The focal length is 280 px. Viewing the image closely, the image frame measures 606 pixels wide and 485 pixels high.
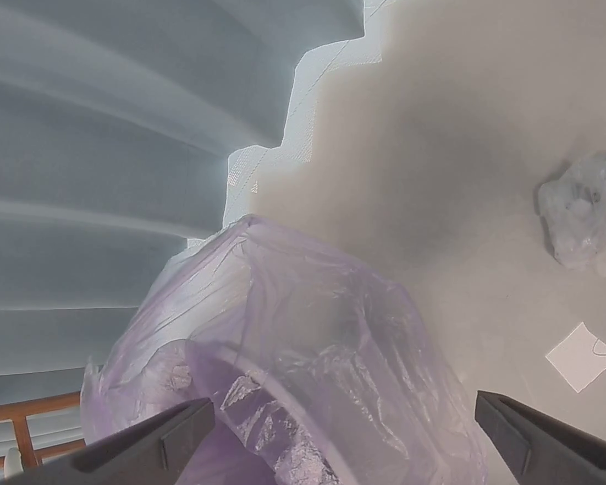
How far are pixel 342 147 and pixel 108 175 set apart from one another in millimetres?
340

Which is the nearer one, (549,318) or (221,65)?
(549,318)

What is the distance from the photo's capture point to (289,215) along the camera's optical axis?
1.533ft

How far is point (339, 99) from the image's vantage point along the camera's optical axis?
1.420ft

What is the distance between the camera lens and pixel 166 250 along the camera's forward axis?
1.846 feet

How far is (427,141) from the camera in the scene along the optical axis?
333 millimetres

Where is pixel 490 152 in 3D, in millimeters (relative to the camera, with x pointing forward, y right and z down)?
(282, 214, -111)

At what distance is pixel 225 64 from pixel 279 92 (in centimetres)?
10.4

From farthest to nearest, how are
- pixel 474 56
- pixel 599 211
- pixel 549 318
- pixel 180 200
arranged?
pixel 180 200, pixel 474 56, pixel 549 318, pixel 599 211

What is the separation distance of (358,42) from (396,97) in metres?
0.15

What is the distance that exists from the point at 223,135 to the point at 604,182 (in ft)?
1.61

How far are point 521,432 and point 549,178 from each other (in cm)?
30.2

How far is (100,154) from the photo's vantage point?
0.35m

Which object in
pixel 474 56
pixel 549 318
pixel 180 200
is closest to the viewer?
pixel 549 318

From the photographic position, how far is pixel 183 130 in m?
0.44

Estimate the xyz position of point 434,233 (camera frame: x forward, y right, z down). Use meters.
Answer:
(0.317, 0.155, -0.013)

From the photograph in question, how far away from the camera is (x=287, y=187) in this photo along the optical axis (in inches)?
18.78

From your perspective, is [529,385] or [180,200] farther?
[180,200]

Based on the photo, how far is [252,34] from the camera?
1.248 ft

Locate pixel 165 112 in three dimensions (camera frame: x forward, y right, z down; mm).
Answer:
(383, -202, -188)

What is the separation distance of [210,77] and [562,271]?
18.41 inches

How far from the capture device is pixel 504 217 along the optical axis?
26.5 cm
